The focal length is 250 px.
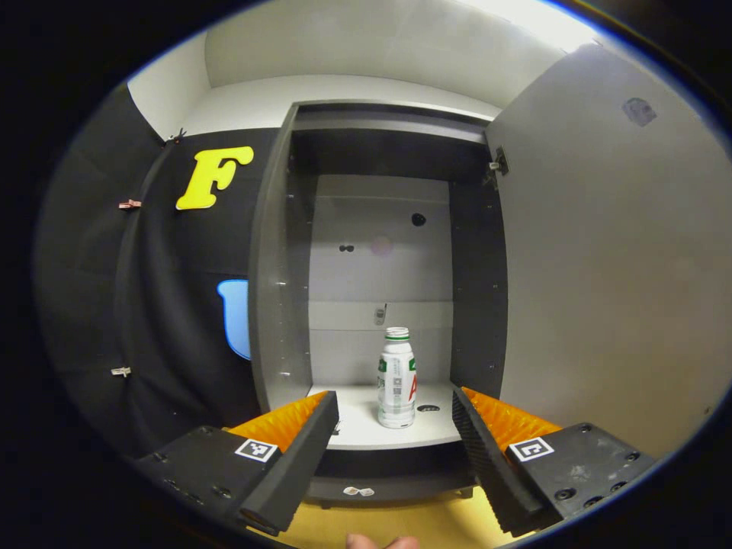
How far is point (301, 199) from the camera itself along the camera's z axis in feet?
1.509

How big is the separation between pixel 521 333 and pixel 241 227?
0.809 meters

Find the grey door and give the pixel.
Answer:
[624,274]

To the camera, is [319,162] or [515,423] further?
[319,162]

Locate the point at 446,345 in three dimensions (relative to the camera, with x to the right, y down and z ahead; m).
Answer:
(0.195, 0.200, 0.553)

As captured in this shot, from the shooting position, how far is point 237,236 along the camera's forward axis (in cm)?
71.0

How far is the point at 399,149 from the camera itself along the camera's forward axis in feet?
1.360

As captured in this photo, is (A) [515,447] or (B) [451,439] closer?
(A) [515,447]

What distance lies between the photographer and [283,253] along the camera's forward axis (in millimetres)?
377

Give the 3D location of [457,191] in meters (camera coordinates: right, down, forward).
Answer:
(0.215, -0.231, 0.528)

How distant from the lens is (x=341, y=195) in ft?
1.910

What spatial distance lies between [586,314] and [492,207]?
0.868 ft

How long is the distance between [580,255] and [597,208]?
2.33 inches

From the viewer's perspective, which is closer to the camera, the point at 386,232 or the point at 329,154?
the point at 329,154

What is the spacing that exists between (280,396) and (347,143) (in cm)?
49.8

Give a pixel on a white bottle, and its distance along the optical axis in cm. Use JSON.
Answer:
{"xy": [396, 377], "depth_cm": 35.5}

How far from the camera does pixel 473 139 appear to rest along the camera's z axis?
344mm

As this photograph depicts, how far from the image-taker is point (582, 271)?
17.3 cm

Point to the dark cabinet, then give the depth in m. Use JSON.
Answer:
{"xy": [274, 305], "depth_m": 0.336}

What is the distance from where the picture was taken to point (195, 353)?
0.639 m
